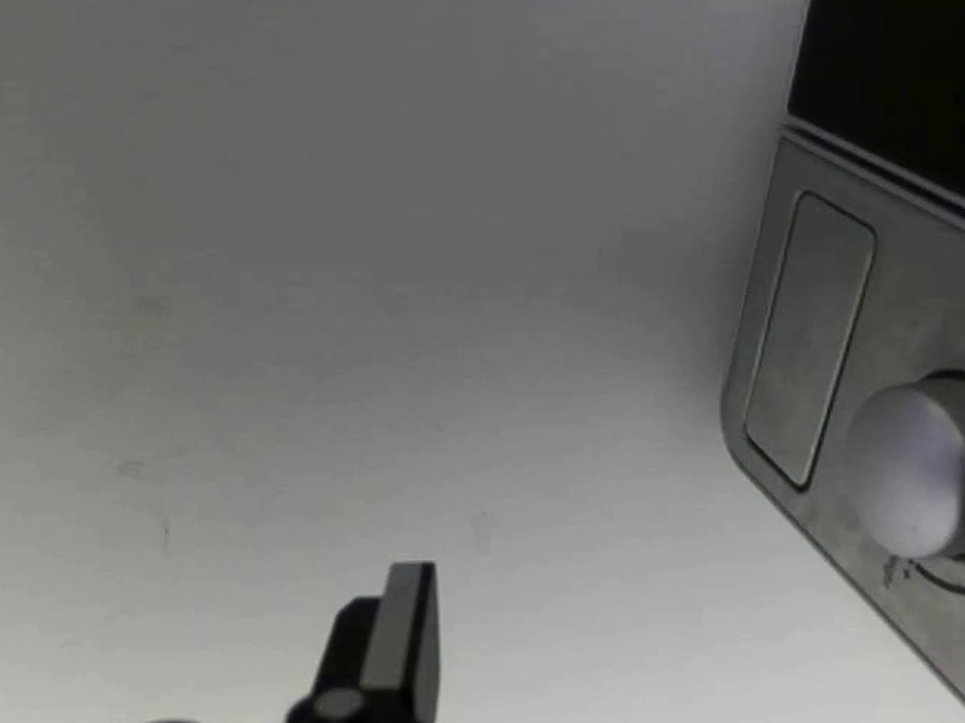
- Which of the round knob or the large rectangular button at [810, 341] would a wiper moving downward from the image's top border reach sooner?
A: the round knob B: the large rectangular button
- B
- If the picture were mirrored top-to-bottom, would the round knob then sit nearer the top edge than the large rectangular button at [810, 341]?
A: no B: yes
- B
